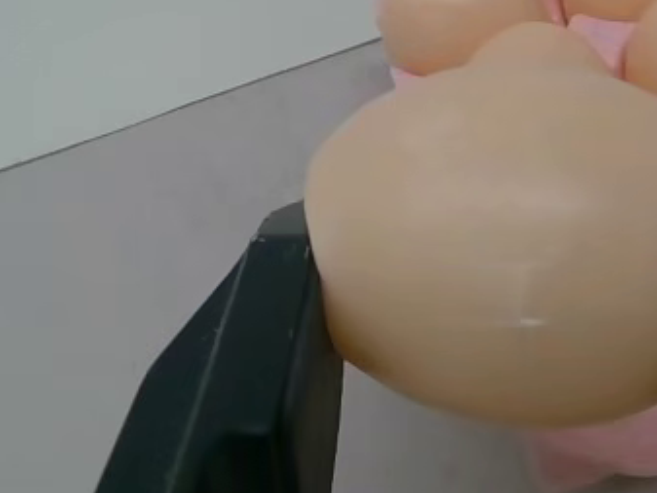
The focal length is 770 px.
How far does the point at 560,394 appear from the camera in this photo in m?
0.069

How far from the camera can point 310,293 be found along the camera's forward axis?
0.073m

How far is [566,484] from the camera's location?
13.4cm

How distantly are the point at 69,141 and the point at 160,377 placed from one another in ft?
0.545

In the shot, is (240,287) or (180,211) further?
(180,211)

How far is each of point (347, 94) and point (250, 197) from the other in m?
0.044

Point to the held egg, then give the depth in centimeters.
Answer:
(529, 242), 6.8 centimeters

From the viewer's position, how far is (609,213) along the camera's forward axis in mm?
68

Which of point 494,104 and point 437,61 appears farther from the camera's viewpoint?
point 437,61

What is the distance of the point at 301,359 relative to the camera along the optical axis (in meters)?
0.067

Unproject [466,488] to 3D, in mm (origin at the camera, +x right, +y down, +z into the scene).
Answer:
(24, 42, 136)

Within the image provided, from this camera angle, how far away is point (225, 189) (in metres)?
0.199

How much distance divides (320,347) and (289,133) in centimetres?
14.1

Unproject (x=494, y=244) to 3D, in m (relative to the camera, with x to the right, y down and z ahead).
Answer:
(0.015, 0.000, 0.068)

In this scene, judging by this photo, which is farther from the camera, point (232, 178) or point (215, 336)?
point (232, 178)

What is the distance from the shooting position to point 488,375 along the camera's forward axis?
7.0 centimetres

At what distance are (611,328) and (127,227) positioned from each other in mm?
150

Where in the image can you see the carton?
(613,445)

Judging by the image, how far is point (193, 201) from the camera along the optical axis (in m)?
0.198
